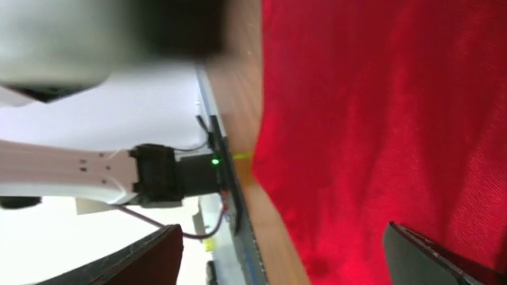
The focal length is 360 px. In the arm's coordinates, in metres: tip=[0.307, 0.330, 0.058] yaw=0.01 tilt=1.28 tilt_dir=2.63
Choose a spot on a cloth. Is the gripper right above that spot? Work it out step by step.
Cloth: at (414, 75)
Spot straight below the gripper: (375, 206)
Offset right in the image ≈ 0.017 m
Offset up in the image ≈ 0.060 m
Image right, in the arm's axes = (cos(yaw), sin(yaw)) = (cos(0.01), sin(0.01)) = (1.000, 0.010)
Image up, in the arm's axes = (-sin(yaw), cos(yaw)) = (-0.010, 1.000)
Move = offset right · image right + offset up · image up = 0.017 · (1.000, 0.010) + 0.060 · (-0.010, 1.000) = (0.016, 0.060) m
New position = tip + move = (0.307, 0.330) + (0.016, 0.060) = (0.323, 0.390) m
Distance to move = √(0.016² + 0.060²) = 0.062 m
Lined up (within 0.02 m)? 0.062 ≥ 0.02, so no
